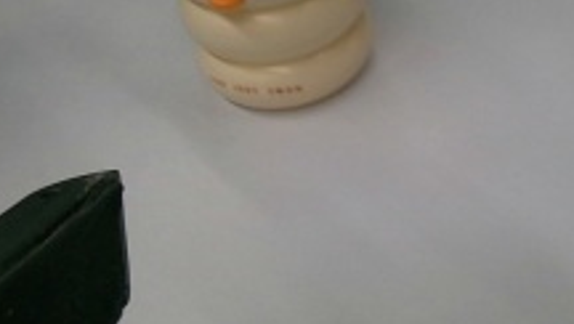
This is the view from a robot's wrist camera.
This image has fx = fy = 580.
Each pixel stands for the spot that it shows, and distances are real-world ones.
Question: Can you estimate how far the spot at <38, 171> is from the spot at <160, 155>?
Answer: Looks like 6.7 centimetres.

Question: How far is the spot at <160, 155> from me, looking through this camera?
Answer: About 32.0 centimetres from the camera.

Question: For this image, is the camera closer to the spot at <89, 171> or not, when compared with the spot at <134, 73>? Write 1 for yes and 0 for no.
Answer: 1

Question: Is the spot at <280, 104> at a shallower depth than the spot at <261, 282>? Write 1 for yes and 0 for no.
Answer: 0

Question: In this picture, how far from the camera is the spot at <38, 171>?
Answer: Roughly 32.9 centimetres.

